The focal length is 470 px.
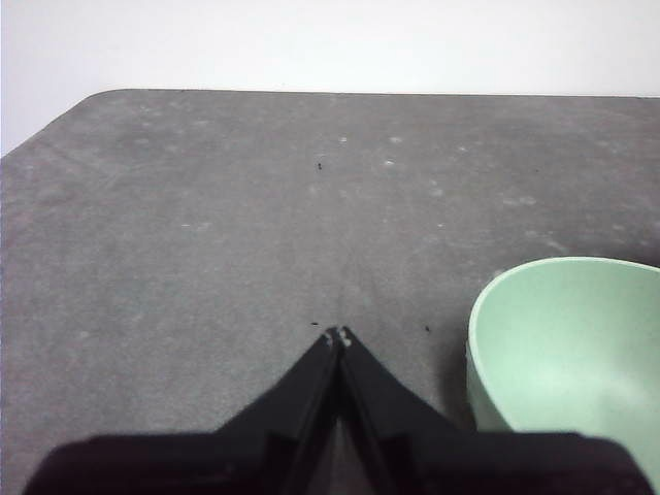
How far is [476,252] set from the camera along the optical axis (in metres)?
0.383

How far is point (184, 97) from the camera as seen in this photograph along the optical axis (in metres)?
0.713

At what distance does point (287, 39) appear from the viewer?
70.8 cm

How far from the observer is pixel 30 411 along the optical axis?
0.250 metres

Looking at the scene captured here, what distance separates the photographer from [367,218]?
0.425m

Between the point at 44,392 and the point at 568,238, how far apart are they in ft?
1.301

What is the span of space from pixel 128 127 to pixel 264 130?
0.173m

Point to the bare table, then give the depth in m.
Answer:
(227, 226), 0.408 m

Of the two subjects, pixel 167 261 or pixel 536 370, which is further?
pixel 167 261

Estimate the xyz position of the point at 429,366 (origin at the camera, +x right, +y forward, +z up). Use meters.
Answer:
(0.055, 0.282, -0.071)

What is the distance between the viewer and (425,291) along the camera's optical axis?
1.116 feet

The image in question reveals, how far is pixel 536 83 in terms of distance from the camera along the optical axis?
75.1 cm

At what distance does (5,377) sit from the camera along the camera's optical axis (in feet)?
0.878

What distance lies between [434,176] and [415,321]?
22.9cm

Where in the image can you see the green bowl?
(568, 350)

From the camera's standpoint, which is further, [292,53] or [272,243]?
[292,53]

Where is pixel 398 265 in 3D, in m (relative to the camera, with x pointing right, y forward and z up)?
(0.047, 0.365, -0.014)

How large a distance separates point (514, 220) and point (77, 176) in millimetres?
431

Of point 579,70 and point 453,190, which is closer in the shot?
point 453,190
